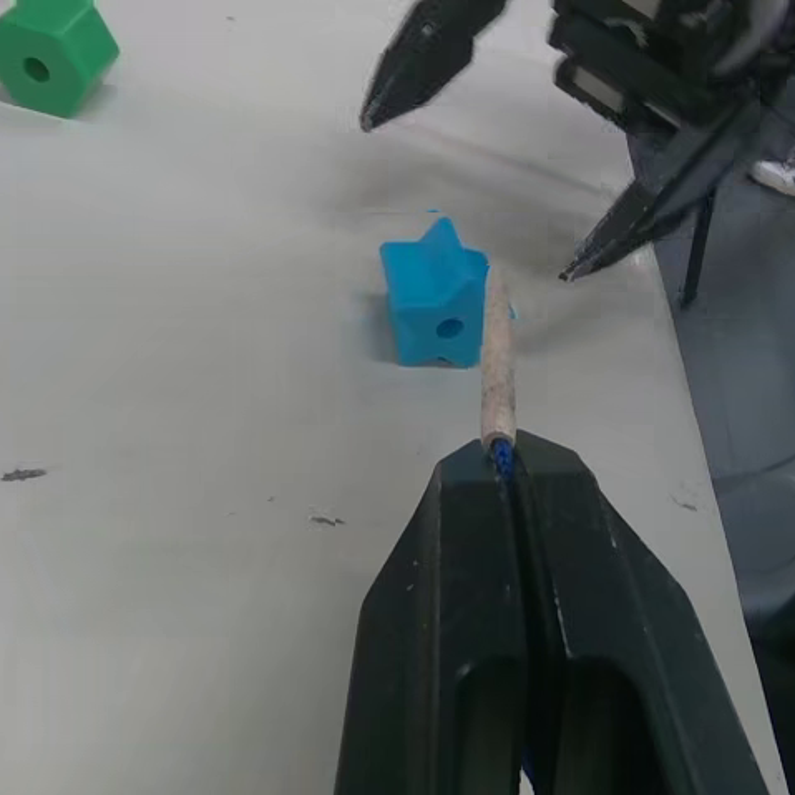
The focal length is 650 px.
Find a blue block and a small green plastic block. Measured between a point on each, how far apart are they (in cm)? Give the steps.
Blue block: pixel (435, 278), depth ≈ 17.1 cm
Small green plastic block: pixel (52, 50), depth ≈ 20.2 cm
Difference across the image ≈ 14.3 cm
Depth difference = 20.2 - 17.1 = 3.1 cm
Total distance = √(difference across the image² + depth difference²) = √(14.3² + 3.1²) = 14.6 cm
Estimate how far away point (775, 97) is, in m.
0.173
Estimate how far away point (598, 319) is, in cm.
22.4
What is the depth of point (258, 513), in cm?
14.2
